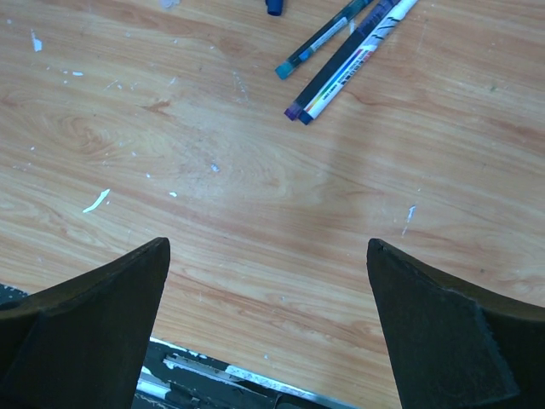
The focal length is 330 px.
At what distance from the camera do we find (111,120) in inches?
10.74

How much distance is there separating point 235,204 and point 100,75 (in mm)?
152

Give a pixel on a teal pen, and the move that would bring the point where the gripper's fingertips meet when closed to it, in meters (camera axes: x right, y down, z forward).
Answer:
(323,40), offset (0.044, -0.134, 0.084)

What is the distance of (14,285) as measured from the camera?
0.316 meters

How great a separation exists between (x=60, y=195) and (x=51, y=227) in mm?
32

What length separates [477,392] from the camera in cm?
7.3

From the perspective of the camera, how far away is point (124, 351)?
0.342 ft

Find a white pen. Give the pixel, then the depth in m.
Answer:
(364, 53), 0.229 m

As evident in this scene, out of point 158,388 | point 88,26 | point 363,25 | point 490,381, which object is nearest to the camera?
point 490,381

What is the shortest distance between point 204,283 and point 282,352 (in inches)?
3.59

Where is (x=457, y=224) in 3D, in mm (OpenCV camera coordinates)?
(143, 17, 251)

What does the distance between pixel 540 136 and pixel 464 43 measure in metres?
0.086

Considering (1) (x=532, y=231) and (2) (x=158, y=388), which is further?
(2) (x=158, y=388)

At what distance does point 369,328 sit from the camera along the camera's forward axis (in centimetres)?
27.5

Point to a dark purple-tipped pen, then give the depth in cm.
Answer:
[339, 64], 23.4 cm

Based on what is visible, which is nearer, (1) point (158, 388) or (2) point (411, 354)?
(2) point (411, 354)

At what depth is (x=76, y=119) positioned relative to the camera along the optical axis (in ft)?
0.908

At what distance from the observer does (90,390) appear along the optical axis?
85 millimetres

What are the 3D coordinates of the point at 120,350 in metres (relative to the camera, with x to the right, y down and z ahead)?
(-0.046, 0.046, 0.102)

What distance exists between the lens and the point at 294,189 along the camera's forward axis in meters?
0.263
